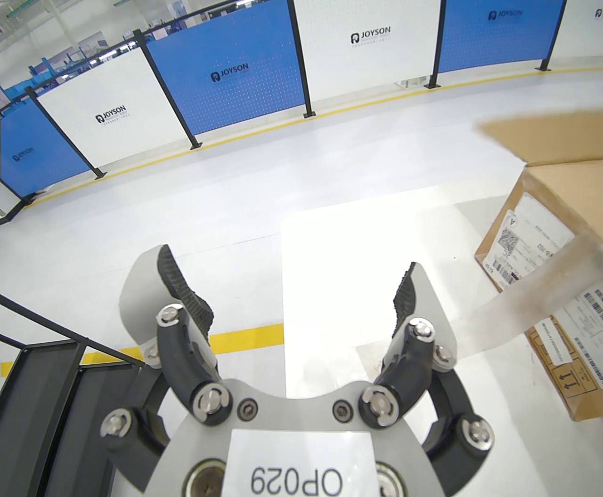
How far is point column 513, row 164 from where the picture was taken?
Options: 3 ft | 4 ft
4 ft
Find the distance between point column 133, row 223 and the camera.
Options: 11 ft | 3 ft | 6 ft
6 ft
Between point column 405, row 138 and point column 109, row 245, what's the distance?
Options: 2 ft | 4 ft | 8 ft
8 ft
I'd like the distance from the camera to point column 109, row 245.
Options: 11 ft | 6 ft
6 ft
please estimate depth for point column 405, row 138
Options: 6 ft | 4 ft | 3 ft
6 ft
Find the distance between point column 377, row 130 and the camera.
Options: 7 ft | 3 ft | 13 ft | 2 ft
7 ft
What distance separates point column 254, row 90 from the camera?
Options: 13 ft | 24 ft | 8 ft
8 ft
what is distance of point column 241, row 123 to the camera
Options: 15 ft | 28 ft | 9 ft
9 ft
